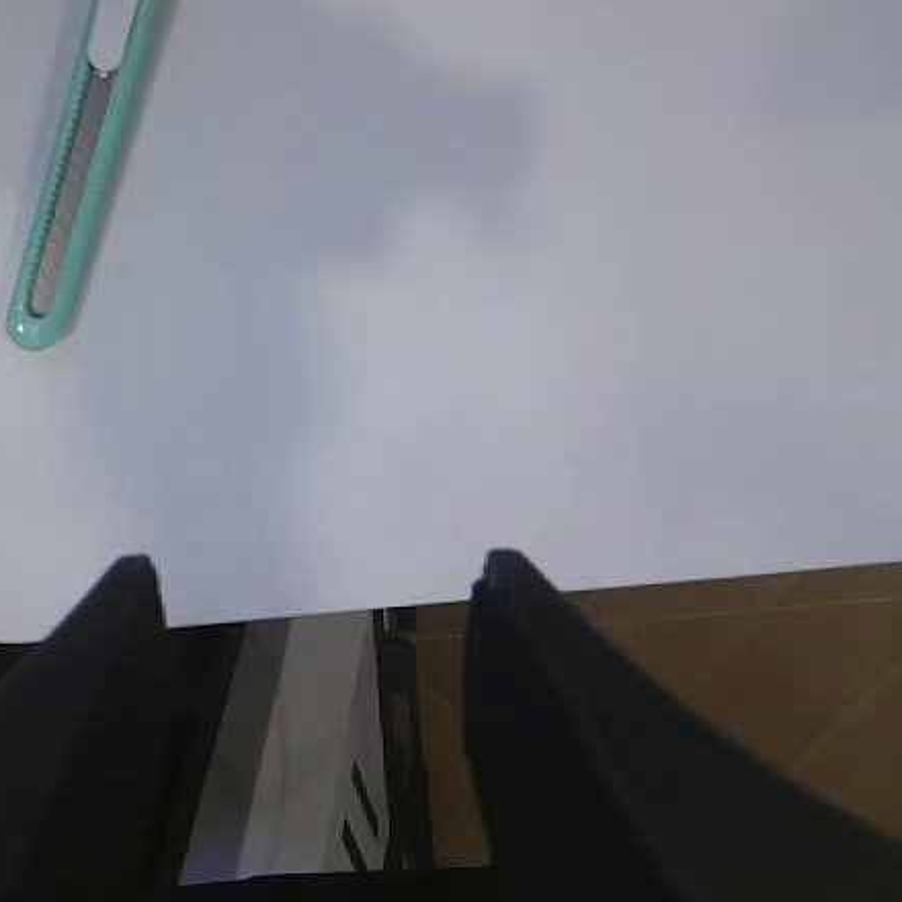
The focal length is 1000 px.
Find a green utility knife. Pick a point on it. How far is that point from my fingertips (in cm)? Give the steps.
Where the fingertips would meet: pixel (312, 582), depth ≈ 12.1 cm
Green utility knife: pixel (78, 189), depth ≈ 26.9 cm
Forward = object depth - fingertip depth = 26.9 - 12.1 = 14.8 cm
Right of the fingertips ≈ -6.4 cm
Down from the fingertips ≈ -7.4 cm
Distance = √(forward² + right² + down²) = √(14.8² + (-6.4)² + (-7.4)²) = 17.7 cm
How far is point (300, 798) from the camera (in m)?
0.734
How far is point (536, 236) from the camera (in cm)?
27.0
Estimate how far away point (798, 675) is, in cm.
117.5
